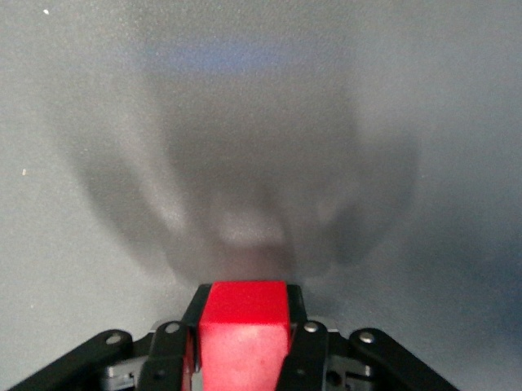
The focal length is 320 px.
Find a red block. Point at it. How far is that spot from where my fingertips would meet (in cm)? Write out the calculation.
Where the fingertips would meet: pixel (242, 311), depth ≈ 16.4 cm
Red block: pixel (243, 334), depth ≈ 11.8 cm
Ahead = object depth - fingertip depth = 11.8 - 16.4 = -4.6 cm
Right of the fingertips ≈ 0.3 cm
Down from the fingertips ≈ -0.8 cm
Total distance = √(ahead² + right² + down²) = √((-4.6)² + 0.3² + (-0.8)²) = 4.7 cm
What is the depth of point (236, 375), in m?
0.120
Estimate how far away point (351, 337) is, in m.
0.112
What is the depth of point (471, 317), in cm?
16.9
